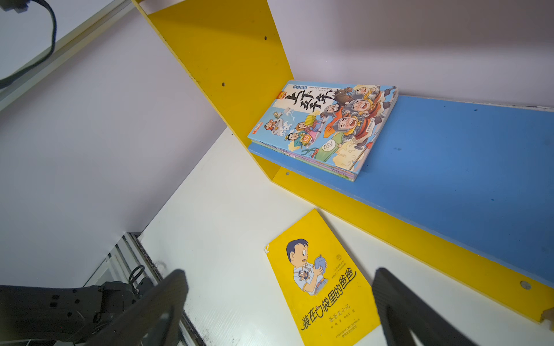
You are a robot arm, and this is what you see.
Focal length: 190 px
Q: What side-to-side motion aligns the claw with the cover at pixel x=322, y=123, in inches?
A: Roughly 3 in to the right.
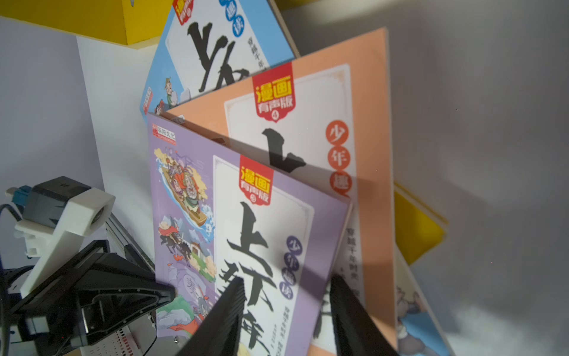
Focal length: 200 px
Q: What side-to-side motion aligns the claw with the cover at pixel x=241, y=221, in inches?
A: Roughly 1 in to the left.
